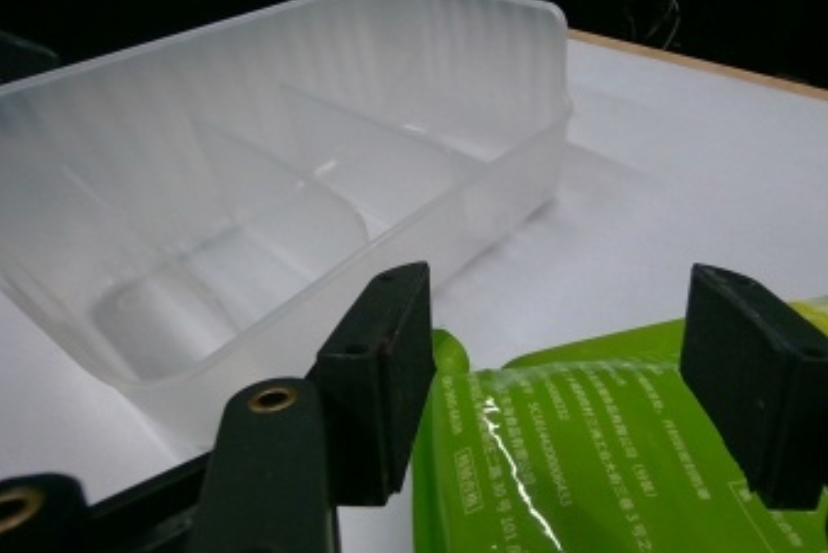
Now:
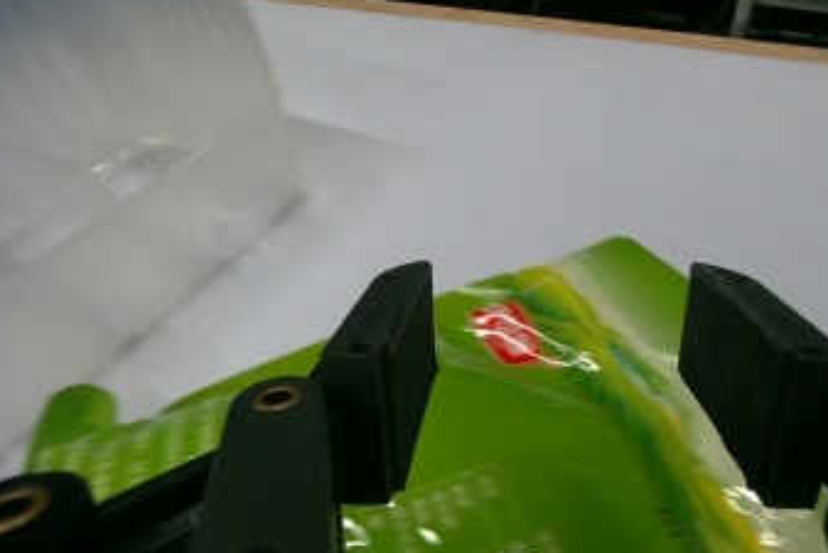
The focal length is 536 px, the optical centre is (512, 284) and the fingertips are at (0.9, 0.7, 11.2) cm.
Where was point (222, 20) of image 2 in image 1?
[534, 43]
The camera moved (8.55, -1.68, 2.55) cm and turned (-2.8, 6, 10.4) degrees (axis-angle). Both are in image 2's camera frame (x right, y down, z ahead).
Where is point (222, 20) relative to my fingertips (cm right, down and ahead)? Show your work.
Same point in image 1: (534, 43)
Lens distortion: small
With the camera's turn undone = (534, 43) rotated by (2.8, -6, -10.4) degrees = (430, 15)
Disparity in x = 430 - 222 = 208 px
Pixels from centre = 430 - 512 = -82 px
Depth = (focal length * move right - pixels from centre * move ahead) / disparity = (536 * 8.55 - (-82) * 2.55) / 208 = (4582.8 - (-209.1)) / 208 = 4791.9 / 208 = 23.0 cm
Right of the camera: about -12.6 cm
Down from the camera: about -11.4 cm
Offset = (right, down, depth) - fingertips = (-12.6, -11.4, 23.0) - (0.9, 0.7, 11.2) = (-13.5, -12.1, 11.8) cm
Between the fingers? no
